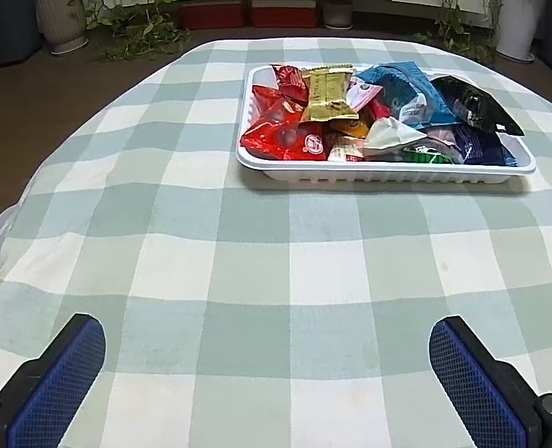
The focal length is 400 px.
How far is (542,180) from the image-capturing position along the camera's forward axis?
372mm

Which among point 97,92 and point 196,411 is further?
point 97,92

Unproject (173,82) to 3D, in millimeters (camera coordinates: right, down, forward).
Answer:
(-143, -198, 519)

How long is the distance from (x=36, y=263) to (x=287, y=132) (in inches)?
9.92

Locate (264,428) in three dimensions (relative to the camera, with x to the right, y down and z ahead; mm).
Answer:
(-6, 123, 216)

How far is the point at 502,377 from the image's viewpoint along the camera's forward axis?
3.01 inches

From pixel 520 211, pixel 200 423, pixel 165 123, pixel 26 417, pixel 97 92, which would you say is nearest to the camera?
pixel 26 417

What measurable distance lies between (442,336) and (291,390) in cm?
15.4

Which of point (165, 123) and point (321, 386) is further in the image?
point (165, 123)

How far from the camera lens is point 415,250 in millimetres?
310

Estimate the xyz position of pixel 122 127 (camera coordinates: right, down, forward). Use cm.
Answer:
(-18.4, -11.6, 44.3)

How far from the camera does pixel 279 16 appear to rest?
2070mm

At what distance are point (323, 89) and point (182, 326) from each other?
269mm

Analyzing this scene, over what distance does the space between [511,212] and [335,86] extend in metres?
0.22

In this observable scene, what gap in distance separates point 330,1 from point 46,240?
7.089 feet

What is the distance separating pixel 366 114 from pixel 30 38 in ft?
8.69

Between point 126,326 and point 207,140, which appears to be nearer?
point 126,326

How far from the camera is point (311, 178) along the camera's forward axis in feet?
1.17

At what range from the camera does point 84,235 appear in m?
0.32

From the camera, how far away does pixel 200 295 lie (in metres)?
0.28

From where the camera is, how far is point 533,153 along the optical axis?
0.41 m

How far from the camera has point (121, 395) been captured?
222 mm

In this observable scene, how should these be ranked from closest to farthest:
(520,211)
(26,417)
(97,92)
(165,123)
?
(26,417)
(520,211)
(165,123)
(97,92)
